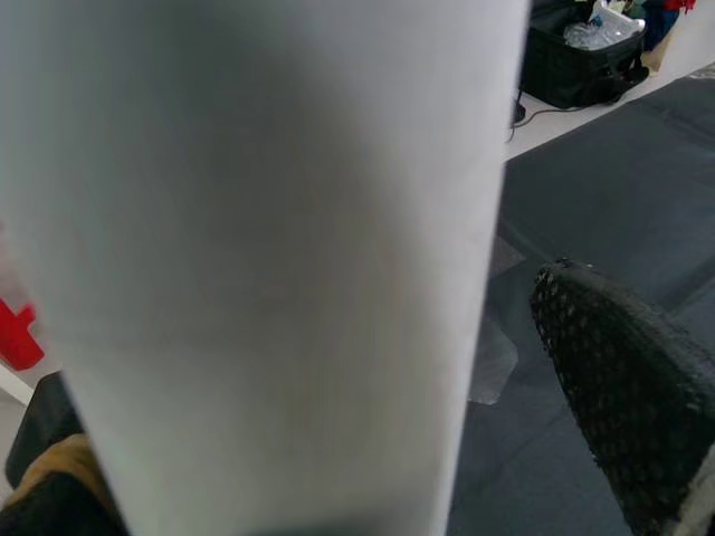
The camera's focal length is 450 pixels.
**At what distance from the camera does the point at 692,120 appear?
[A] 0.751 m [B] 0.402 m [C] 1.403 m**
B

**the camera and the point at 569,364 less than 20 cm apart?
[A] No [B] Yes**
B

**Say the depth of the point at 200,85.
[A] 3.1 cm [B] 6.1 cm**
B

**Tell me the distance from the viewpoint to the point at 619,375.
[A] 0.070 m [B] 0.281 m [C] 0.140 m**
A

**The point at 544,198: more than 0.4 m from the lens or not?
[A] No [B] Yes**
A

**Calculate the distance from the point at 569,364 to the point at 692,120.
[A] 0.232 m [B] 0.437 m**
B

